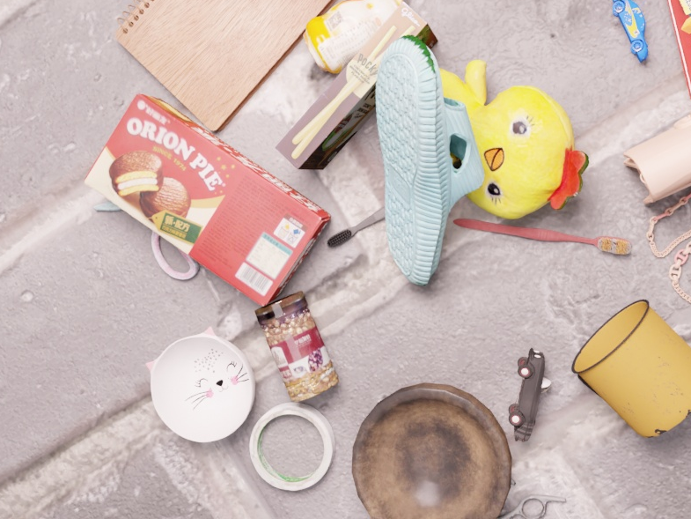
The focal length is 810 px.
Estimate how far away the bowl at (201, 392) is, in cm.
88.3
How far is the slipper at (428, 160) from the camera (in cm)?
77.4
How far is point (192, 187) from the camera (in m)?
0.825
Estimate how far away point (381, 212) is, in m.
0.858
